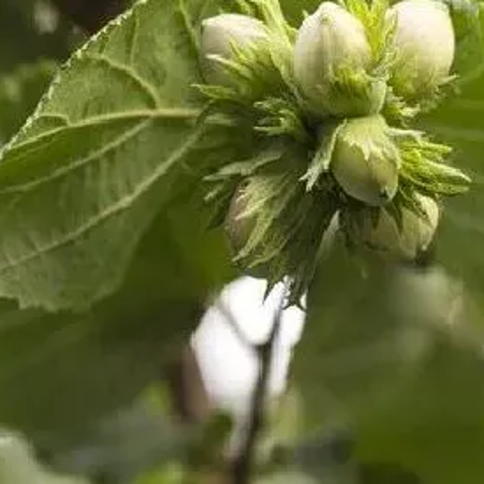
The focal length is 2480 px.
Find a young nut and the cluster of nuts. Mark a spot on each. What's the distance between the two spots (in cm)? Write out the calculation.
Young nut: at (335, 62), depth ≈ 40.2 cm
Cluster of nuts: at (349, 108), depth ≈ 40.4 cm
Difference across the image ≈ 0.8 cm
Depth difference = 40.4 − 40.2 = 0.2 cm
Total distance = √(difference across the image² + depth difference²) = √(0.8² + 0.2²) = 0.8 cm
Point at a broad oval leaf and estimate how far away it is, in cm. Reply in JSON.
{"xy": [90, 155], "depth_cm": 44.4}
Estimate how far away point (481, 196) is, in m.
0.483
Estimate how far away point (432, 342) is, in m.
0.624
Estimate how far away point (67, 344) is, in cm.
53.4
